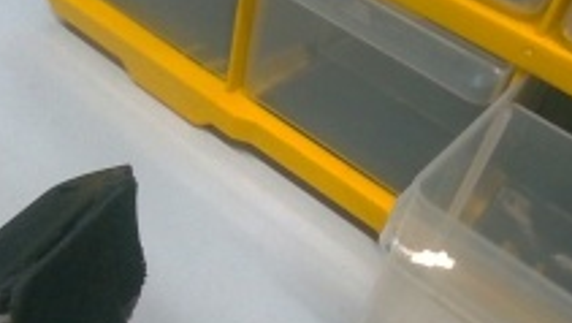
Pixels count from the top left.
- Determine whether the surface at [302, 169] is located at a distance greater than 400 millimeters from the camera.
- no
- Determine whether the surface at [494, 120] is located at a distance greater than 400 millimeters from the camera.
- no
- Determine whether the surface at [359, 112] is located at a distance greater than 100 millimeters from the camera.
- yes
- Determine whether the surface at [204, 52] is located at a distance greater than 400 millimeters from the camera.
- no
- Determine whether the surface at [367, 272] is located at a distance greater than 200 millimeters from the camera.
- yes
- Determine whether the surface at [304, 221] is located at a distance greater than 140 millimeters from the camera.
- yes
